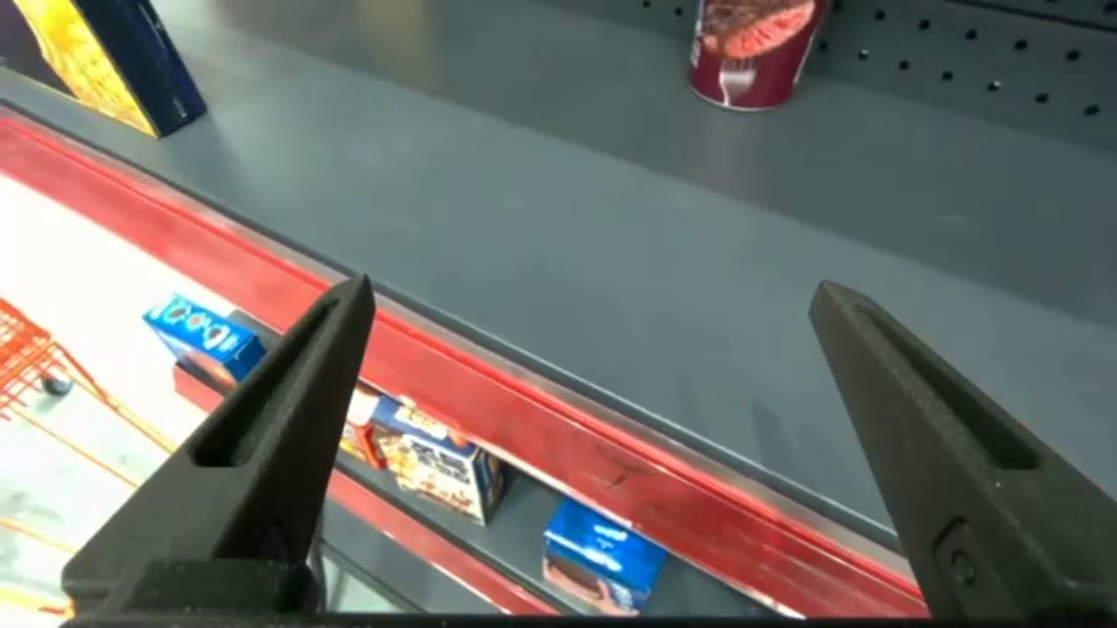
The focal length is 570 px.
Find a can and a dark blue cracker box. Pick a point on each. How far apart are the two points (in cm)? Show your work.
Can: at (754, 34), depth ≈ 34.3 cm
Dark blue cracker box: at (603, 560), depth ≈ 47.0 cm
Gap across the image ≈ 38.2 cm
Depth gap = 47.0 - 34.3 = 12.7 cm
Distance = √(gap across the image² + depth gap²) = √(38.2² + 12.7²) = 40.3 cm
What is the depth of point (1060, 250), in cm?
31.8
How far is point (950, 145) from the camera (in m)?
0.374
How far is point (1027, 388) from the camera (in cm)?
26.1
